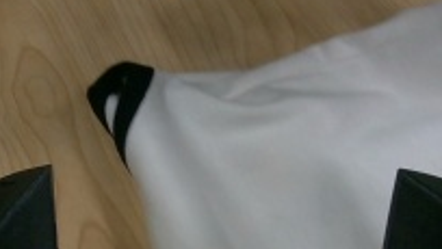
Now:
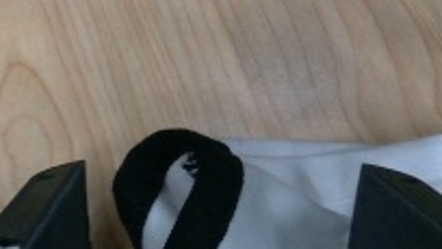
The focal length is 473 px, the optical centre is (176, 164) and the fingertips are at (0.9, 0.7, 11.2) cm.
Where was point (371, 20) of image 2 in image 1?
[255, 12]
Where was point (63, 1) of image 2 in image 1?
[54, 11]
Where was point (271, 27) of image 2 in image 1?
[190, 19]
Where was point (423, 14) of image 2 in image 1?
[289, 6]
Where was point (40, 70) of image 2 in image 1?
[43, 51]
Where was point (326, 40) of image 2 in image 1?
[226, 25]
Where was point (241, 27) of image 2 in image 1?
[170, 20]
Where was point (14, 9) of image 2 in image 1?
[22, 18]
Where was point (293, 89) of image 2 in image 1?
[205, 53]
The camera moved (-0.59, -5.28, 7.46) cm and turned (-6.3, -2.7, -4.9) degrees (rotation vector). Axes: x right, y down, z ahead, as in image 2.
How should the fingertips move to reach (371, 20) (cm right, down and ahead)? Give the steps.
In image 1: (255, 12)
Lens distortion: small
Without the rotation = (255, 12) rotated by (6.3, 2.7, 4.9) degrees = (298, -41)
Disparity in x = 298 - 371 = -73 px
Pixels from centre = 298 - 176 = 122 px
Depth = (focal length * move right - pixels from centre * move ahead) / disparity = (473 * (-0.59) - 122 * 7.46) / (-73) = (-279.07 - 910.12) / (-73) = -1189.19 / (-73) = 16.3 cm
Right of the camera = (x - centre x) * depth / focal length = (371 - 176) * 16.3 / 473 = 6.7 cm
Down from the camera = (y - centre y) * depth / focal length = (20 - 164) * 16.3 / 473 = -5.0 cm
Offset = (right, down, depth) - fingertips = (6.7, -5.0, 16.3) - (0.9, 0.7, 11.2) = (5.8, -5.7, 5.1) cm
Between the fingers? no
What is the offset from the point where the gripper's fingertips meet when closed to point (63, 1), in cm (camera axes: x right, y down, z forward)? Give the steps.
In image 1: (54, 11)
Lens distortion: small
Without the rotation = (54, 11) rotated by (6.3, 2.7, 4.9) degrees = (89, -56)
Disparity in y = -56 - 1 = -57 px
Pixels from centre = -56 - 164 = -220 px
Depth = (focal length * move down - pixels from centre * move ahead) / disparity = (473 * (-5.28) - (-220) * 7.46) / (-57) = (-2497.44 - (-1641.2)) / (-57) = -856.24 / (-57) = 15.0 cm
Right of the camera = (x - centre x) * depth / focal length = (63 - 176) * 15.0 / 473 = -3.6 cm
Down from the camera = (y - centre y) * depth / focal length = (1 - 164) * 15.0 / 473 = -5.2 cm
Offset = (right, down, depth) - fingertips = (-3.6, -5.2, 15.0) - (0.9, 0.7, 11.2) = (-4.5, -5.9, 3.8) cm
Between the fingers? no
